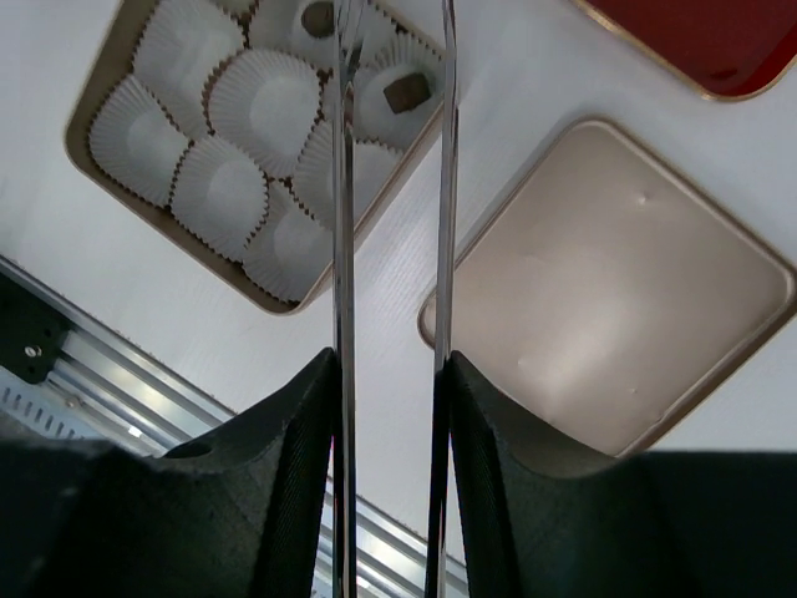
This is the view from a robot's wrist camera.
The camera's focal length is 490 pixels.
Turned upside down, would this picture show the paper cup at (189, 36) on the gripper's left?
no
From the middle of the image, which direction, right or left, should a sideways sweep go so that it meets the paper cup on its way to the border?
left
Were the photo reflected across its vertical midline, where would the red tray at (731, 46) end up, right or left?
left
